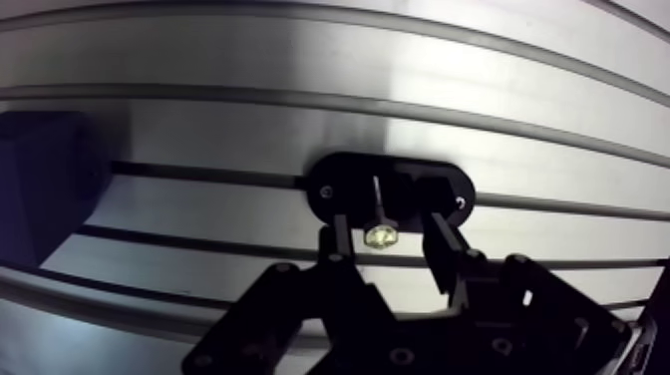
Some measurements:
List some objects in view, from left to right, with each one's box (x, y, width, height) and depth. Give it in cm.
1. dark blue box: [0, 112, 110, 154], 18.6 cm
2. black oval mount: [305, 153, 171, 79], 21.7 cm

